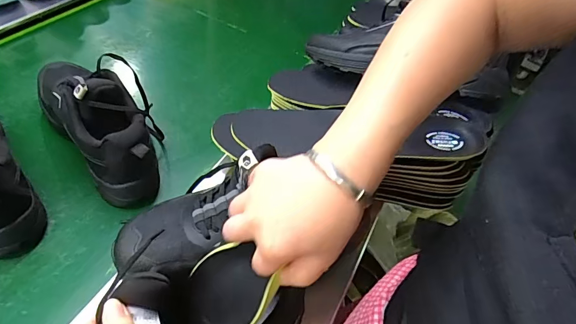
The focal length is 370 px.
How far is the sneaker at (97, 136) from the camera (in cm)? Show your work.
Edges: (68, 62), (134, 208)
Physical size across the line of sight ~ 24.2 cm
Size in pixels = sqrt((134 - 68)**2 + (208 - 62)**2) = 160 px
Distance = focal length * physical size / size in pixels = 370 * 24.2 / 160 = 56.0 cm
